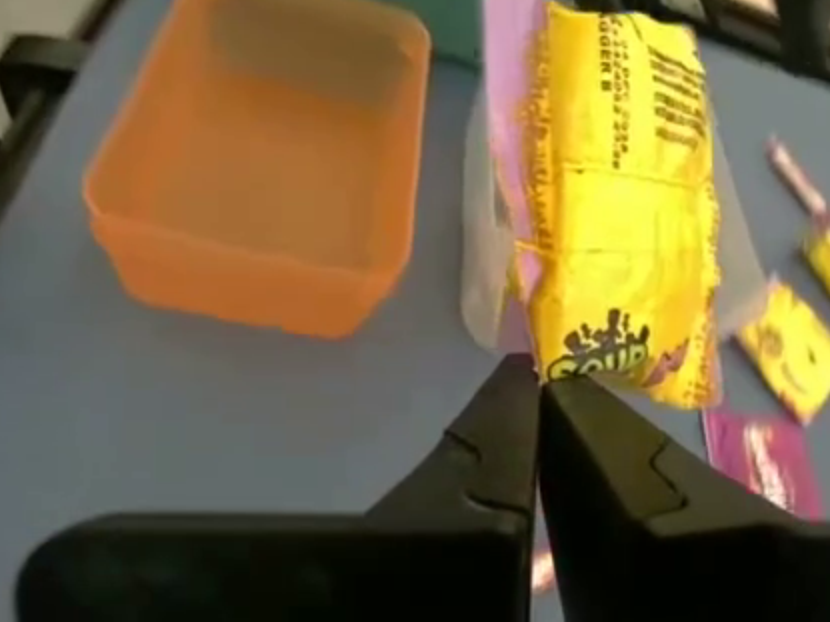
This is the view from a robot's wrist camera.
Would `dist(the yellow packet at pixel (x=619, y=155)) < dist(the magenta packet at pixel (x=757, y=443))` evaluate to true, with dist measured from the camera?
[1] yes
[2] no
[1]

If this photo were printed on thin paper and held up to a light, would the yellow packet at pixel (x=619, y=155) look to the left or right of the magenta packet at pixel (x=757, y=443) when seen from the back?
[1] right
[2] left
[1]

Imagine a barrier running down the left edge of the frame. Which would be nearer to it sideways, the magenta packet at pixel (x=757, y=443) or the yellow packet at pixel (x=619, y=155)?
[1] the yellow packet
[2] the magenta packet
[1]

